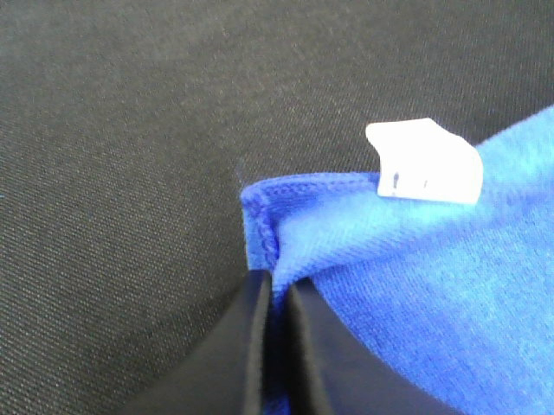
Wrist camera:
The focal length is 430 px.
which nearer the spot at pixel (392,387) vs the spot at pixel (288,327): the spot at pixel (392,387)
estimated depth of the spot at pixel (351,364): 7.3cm
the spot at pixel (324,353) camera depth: 7.7cm
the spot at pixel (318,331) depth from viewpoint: 8.4cm
